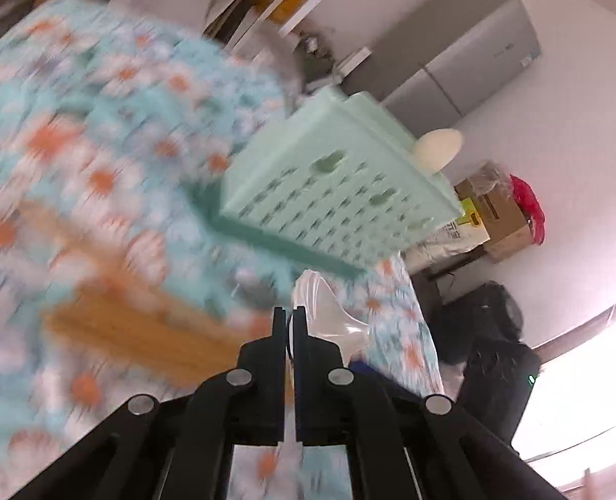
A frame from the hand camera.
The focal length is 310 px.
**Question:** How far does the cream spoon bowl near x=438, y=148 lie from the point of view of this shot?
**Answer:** About 23 centimeters.

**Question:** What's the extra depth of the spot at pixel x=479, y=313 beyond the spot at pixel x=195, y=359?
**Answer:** About 116 centimeters.

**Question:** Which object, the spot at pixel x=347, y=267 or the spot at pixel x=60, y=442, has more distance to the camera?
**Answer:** The spot at pixel x=347, y=267.

